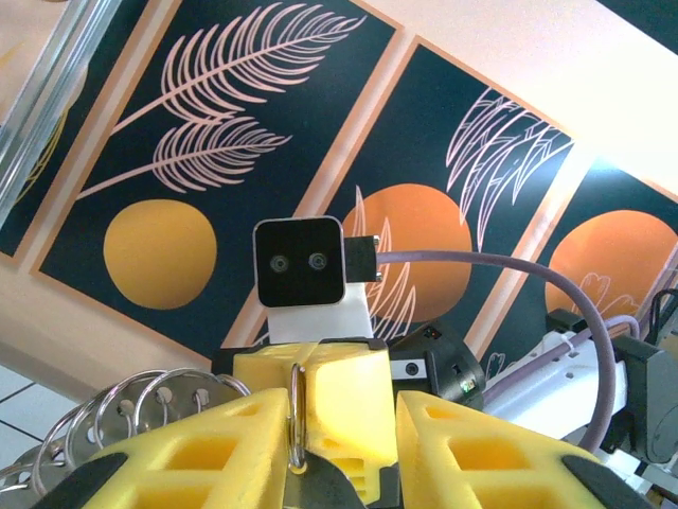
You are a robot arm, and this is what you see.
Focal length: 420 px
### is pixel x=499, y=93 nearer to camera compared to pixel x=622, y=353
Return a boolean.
false

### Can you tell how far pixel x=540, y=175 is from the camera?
692 millimeters

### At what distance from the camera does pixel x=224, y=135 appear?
658 millimeters

